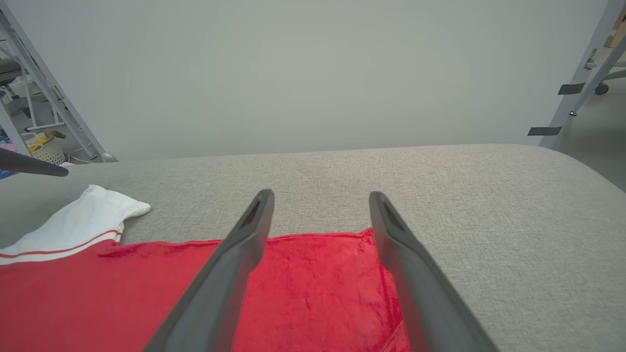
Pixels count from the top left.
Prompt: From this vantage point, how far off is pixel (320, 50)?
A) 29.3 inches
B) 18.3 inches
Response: B) 18.3 inches

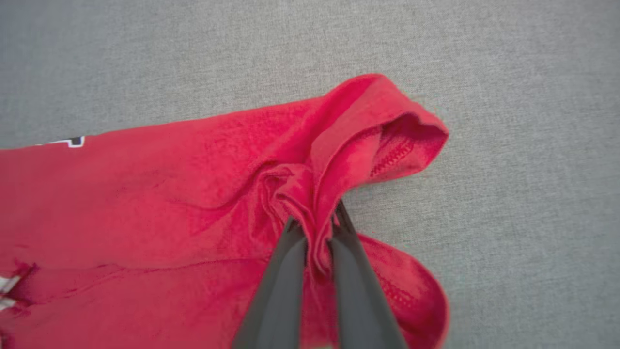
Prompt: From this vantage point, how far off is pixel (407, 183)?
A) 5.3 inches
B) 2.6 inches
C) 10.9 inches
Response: A) 5.3 inches

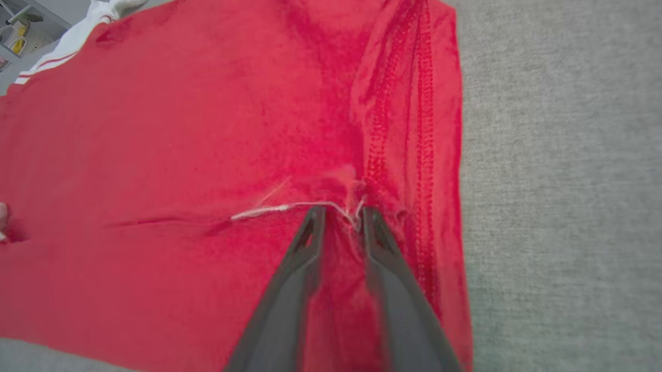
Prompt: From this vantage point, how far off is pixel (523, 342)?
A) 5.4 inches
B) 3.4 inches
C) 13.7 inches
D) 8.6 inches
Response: B) 3.4 inches

